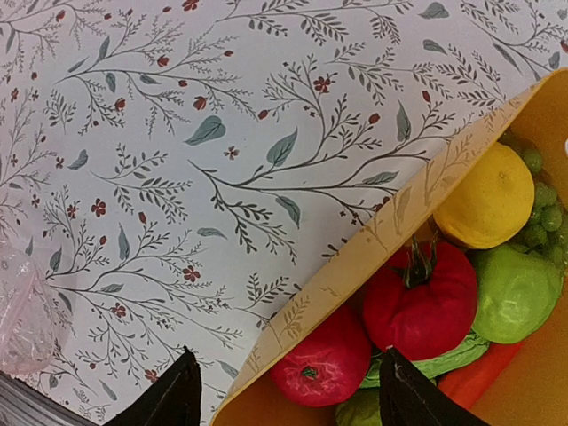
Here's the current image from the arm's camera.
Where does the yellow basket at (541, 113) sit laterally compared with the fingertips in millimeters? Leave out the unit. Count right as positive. +182
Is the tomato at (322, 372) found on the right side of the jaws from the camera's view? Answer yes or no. Yes
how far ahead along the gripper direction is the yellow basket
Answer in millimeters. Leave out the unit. 106
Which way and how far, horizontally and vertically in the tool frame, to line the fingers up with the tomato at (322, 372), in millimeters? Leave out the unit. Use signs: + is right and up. +21, -68
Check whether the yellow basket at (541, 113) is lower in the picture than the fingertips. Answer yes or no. No
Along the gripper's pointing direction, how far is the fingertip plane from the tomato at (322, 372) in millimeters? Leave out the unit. 43
